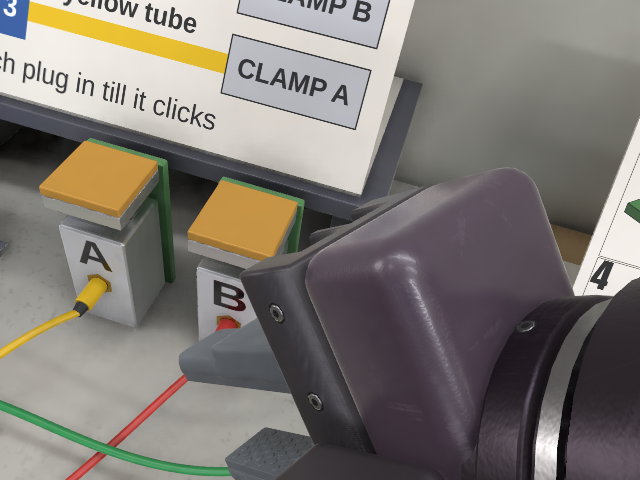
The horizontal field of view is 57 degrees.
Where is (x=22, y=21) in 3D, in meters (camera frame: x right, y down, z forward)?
(-0.238, -0.175, 0.475)

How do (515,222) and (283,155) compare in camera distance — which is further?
(283,155)

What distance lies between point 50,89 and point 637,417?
1.661 feet

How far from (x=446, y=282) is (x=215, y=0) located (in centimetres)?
40.7

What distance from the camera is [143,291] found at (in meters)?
0.498

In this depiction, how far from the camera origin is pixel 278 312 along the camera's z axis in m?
0.120

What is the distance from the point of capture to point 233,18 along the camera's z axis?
0.446 m

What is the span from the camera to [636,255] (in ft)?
1.494

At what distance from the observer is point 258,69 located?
45.1cm

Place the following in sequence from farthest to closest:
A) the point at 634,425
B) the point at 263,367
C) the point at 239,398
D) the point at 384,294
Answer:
the point at 239,398 > the point at 263,367 > the point at 384,294 > the point at 634,425

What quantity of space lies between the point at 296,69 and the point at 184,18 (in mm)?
95

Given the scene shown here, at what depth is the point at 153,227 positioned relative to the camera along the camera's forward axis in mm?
479

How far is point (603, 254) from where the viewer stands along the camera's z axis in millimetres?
459

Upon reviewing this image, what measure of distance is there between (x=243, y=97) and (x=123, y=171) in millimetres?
107

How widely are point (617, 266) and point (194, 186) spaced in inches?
16.40

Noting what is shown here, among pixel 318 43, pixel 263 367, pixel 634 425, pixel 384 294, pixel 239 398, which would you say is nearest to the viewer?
pixel 634 425

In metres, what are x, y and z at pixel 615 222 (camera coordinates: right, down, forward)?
(0.225, -0.013, 0.452)

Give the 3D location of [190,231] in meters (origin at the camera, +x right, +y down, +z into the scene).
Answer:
(-0.087, -0.006, 0.397)

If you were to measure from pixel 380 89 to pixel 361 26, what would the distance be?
0.047 m

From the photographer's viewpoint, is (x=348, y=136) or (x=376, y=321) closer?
(x=376, y=321)

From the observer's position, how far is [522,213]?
11.2 cm

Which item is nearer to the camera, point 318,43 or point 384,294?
point 384,294

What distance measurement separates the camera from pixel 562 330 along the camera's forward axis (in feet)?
0.324
